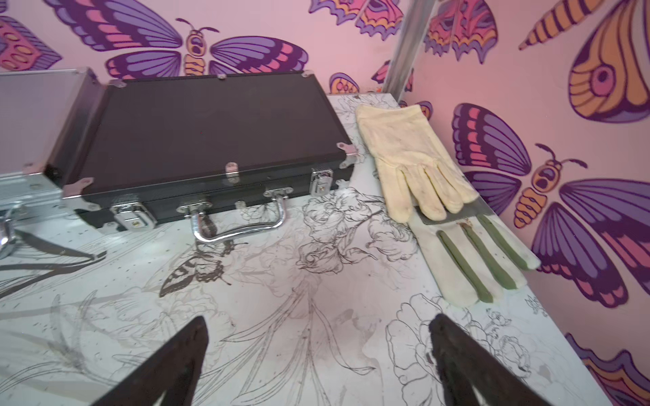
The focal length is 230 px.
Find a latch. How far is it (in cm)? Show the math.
Pixel: (134, 216)
Endpoints: (131, 202), (135, 230)
Span in pixels = sqrt((135 - 131)^2 + (230 - 202)^2) = 28 px
Real span: about 3.1 cm
Distance = focal length * real span / span in pixels = 230 * 3.1 / 28 = 25.5 cm
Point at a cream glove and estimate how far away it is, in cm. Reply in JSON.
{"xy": [416, 165], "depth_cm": 33.8}
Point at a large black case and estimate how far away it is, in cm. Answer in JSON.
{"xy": [170, 134], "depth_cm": 27.1}
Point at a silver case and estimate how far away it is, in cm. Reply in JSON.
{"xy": [50, 102], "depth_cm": 28.3}
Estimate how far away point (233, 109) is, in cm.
31.0
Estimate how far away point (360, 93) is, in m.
0.485
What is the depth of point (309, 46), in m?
0.435
